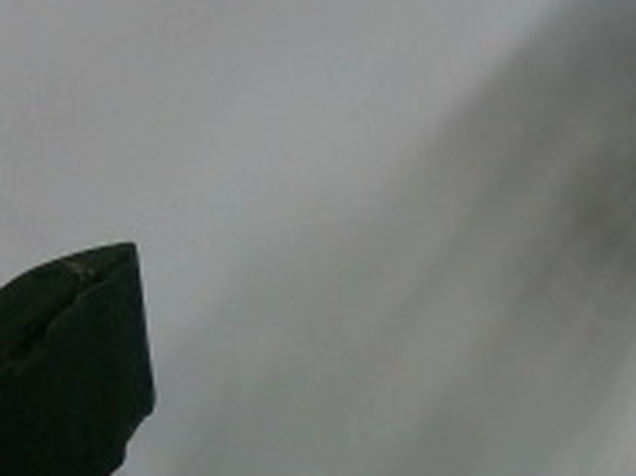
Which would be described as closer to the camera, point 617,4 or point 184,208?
point 184,208

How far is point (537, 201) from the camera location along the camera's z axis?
0.912ft

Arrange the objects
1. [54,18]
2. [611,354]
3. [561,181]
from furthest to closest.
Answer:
1. [54,18]
2. [561,181]
3. [611,354]

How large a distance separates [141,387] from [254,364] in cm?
16.4

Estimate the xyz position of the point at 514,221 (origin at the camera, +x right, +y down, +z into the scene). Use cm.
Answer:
(7.7, -0.7, 27.4)

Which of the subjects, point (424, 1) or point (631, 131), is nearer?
point (631, 131)

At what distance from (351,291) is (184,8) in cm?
16.3

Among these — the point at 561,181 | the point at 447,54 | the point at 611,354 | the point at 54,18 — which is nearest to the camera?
the point at 611,354

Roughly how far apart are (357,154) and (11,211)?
132 millimetres

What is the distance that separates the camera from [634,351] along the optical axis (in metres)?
0.243

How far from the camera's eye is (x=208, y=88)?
1.042 ft

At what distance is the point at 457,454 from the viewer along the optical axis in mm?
231

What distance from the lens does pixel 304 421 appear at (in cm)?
24.1

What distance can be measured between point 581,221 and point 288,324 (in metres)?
0.119

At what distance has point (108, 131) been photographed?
1.013 ft

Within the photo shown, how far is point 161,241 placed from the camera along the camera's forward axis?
0.281 metres

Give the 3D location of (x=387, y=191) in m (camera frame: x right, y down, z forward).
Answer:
(0.028, -0.018, 0.285)

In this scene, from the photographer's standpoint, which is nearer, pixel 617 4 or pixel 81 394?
pixel 81 394

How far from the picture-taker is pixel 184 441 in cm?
24.2

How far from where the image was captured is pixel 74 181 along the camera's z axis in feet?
0.976

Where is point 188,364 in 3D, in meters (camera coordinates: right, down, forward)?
(-0.043, 0.043, 0.255)

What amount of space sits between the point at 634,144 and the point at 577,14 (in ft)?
0.255

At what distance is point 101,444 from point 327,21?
280 mm
